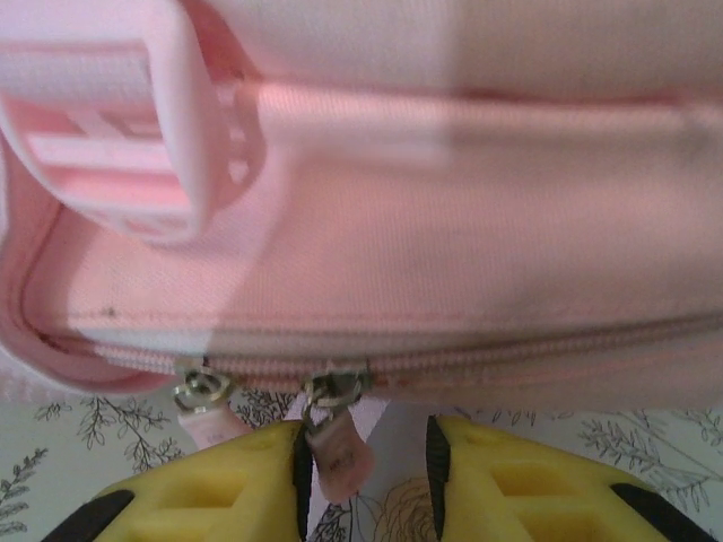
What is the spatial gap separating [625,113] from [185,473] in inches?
3.51

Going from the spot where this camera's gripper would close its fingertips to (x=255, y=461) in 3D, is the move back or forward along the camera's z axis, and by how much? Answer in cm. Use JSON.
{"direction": "back", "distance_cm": 2.2}

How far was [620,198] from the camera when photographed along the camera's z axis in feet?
0.249

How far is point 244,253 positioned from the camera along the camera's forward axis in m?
0.078

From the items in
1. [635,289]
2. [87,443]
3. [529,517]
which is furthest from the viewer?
[87,443]

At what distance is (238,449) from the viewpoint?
0.076 meters

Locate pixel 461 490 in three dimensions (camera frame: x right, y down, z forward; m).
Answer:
(0.015, 0.034, 0.068)

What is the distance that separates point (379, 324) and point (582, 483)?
3.8 centimetres

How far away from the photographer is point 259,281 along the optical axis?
78mm

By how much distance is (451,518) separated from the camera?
0.076 m

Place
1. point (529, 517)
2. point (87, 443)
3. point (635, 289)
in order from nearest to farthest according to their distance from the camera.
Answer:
point (529, 517)
point (635, 289)
point (87, 443)

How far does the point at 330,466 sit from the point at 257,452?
20mm

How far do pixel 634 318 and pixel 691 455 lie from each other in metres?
0.144

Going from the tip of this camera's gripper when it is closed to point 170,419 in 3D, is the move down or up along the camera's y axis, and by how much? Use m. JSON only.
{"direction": "down", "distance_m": 0.021}

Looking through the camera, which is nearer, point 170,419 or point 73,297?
point 73,297

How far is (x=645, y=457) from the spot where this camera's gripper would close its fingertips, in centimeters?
14.2

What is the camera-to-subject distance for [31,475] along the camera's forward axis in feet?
0.482

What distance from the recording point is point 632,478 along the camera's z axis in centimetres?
6.5

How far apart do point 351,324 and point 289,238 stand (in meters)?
0.019

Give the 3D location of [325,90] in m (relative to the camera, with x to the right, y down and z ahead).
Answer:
(-0.006, -0.026, 0.065)

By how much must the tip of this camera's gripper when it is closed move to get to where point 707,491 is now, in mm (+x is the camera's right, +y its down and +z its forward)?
(129, 49, 73)

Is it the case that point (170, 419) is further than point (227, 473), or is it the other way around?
point (170, 419)

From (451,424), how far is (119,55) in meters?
0.081

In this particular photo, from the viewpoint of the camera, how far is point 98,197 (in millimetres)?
67

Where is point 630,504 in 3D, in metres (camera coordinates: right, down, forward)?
(0.035, 0.031, 0.058)

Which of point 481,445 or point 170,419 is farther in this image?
point 170,419

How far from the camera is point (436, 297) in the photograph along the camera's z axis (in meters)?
0.076
